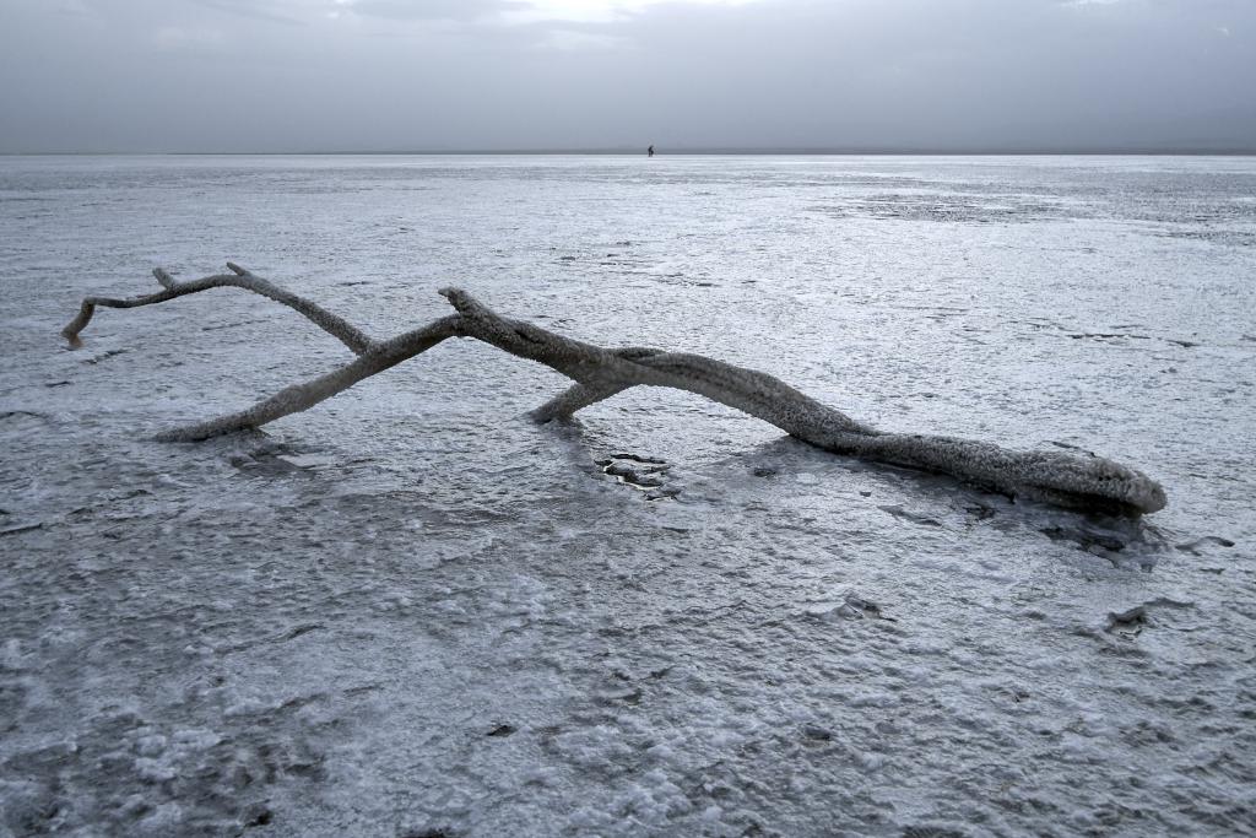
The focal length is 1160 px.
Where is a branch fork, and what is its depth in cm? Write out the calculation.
Pixel: (658, 368)
Edge pixels: (85, 301), (1162, 488)
Span in the image = sqrt((1162 - 85)^2 + (488 - 301)^2) = 1093 px
Real span ≈ 350.0 cm
Distance = focal length * real span / span in the image = 1160 * 350.0 / 1093 = 371.5 cm
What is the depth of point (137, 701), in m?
2.379
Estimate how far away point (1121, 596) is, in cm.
274.8
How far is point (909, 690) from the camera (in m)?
2.431
